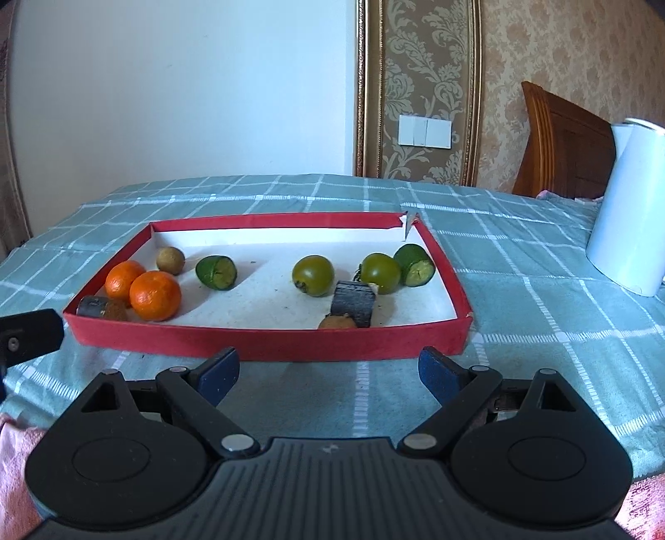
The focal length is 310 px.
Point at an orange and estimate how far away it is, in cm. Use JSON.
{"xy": [156, 295], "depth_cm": 21.4}
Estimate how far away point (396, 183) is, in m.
0.609
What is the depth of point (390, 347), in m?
0.194
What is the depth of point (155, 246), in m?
0.338
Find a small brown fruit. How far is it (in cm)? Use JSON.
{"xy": [331, 321], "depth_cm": 20.1}
